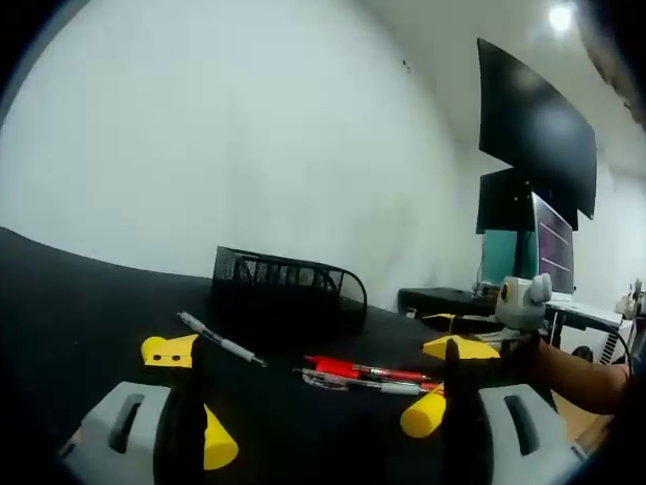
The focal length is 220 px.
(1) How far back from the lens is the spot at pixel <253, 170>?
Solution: roughly 21.7 inches
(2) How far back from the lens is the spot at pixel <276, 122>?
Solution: roughly 22.6 inches
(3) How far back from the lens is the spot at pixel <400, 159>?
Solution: roughly 40.8 inches
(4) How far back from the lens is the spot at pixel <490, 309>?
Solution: roughly 31.4 inches
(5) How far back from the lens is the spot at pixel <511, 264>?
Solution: roughly 25.4 inches
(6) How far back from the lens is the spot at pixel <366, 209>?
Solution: roughly 34.9 inches
